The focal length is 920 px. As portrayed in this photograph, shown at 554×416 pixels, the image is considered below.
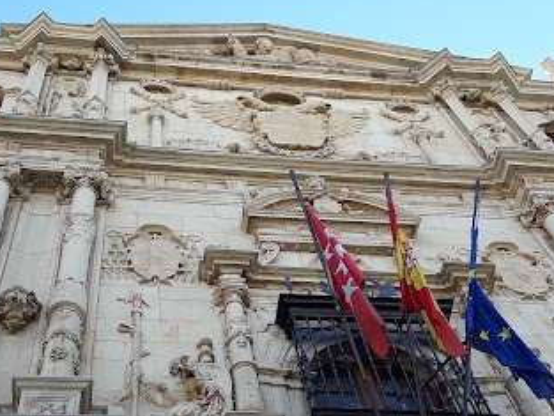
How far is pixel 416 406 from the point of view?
9.63m

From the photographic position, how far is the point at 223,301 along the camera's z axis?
10570 millimetres

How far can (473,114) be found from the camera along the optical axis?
17.6 metres

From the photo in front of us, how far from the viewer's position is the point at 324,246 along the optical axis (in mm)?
10591

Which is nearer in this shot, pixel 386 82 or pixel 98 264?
pixel 98 264

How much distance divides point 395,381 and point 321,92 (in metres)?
8.70

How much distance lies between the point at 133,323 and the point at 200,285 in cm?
121

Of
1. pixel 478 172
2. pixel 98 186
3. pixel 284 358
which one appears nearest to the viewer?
pixel 284 358

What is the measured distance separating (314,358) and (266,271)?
5.68 ft

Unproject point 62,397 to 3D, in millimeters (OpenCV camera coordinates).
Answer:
(-1826, 1611, 7685)

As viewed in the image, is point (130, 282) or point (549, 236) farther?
point (549, 236)

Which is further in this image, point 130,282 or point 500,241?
point 500,241

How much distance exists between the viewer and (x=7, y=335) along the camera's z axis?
9.31m

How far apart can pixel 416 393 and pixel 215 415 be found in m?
2.27

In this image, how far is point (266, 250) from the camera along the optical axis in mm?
11925

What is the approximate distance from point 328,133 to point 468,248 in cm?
395

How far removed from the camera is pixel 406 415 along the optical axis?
9102mm

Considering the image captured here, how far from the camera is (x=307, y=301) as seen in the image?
419 inches

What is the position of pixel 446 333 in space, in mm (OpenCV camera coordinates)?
(1719, 1274, 9340)

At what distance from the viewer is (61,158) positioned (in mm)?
12651

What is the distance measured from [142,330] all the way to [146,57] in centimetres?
843

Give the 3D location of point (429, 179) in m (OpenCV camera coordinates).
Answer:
(2.30, -0.42, 14.19)

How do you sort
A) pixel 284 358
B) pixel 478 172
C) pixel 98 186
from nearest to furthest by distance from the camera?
1. pixel 284 358
2. pixel 98 186
3. pixel 478 172
